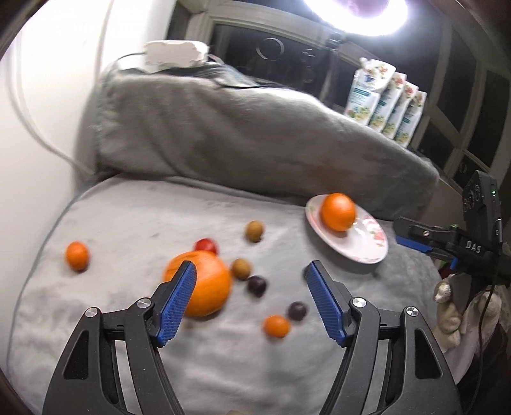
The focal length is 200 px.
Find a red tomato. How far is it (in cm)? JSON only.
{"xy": [206, 244], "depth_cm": 23.8}
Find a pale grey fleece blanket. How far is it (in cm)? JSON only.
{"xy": [270, 141], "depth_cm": 30.7}
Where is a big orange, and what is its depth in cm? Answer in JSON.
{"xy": [338, 212], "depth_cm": 31.1}
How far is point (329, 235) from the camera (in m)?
0.33
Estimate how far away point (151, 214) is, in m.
0.28
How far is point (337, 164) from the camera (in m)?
0.34
